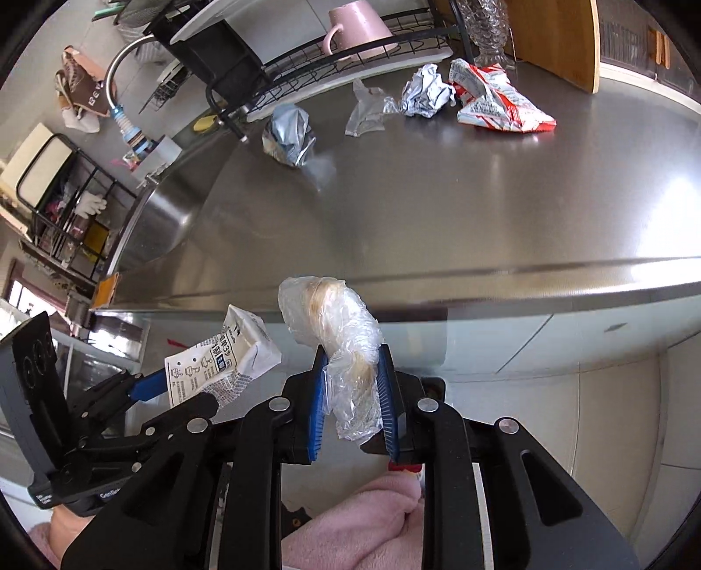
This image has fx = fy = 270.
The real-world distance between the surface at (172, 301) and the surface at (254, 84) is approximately 47.5 centimetres.
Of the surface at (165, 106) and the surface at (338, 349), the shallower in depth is the surface at (338, 349).
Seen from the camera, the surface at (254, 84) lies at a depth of 43.2 centimetres.
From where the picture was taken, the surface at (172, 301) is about 30.0 centimetres away.
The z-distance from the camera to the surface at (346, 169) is 25.4 centimetres.
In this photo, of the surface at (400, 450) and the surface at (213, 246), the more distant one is the surface at (213, 246).
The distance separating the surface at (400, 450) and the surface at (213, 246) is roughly 31.7 centimetres.
